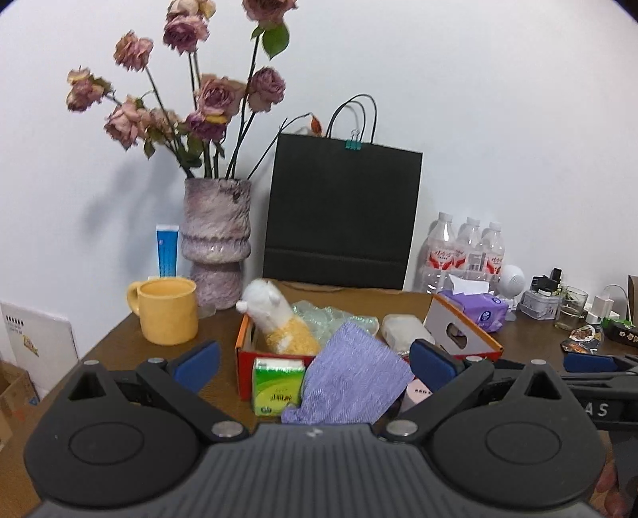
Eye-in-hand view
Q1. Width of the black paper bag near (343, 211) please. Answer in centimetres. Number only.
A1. 25.6

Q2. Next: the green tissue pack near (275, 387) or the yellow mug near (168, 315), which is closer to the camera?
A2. green tissue pack

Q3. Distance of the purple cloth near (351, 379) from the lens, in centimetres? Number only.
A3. 27.2

